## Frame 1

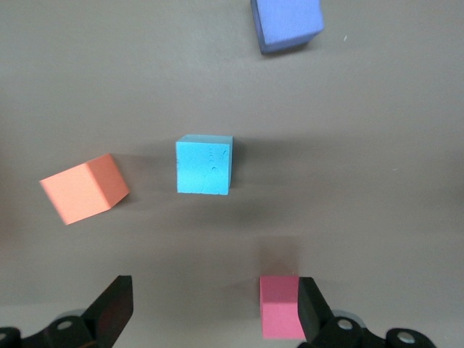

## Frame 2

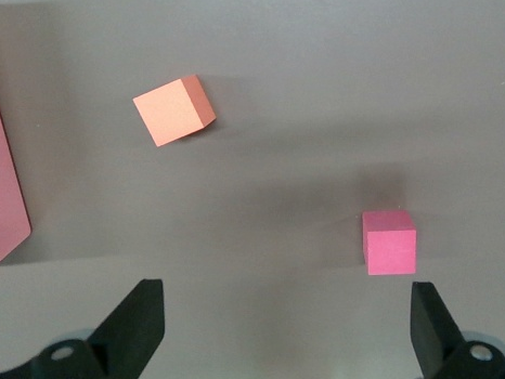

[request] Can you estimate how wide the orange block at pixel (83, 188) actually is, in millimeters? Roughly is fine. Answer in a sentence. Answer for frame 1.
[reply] The real width of the orange block at pixel (83, 188) is roughly 59 millimeters.
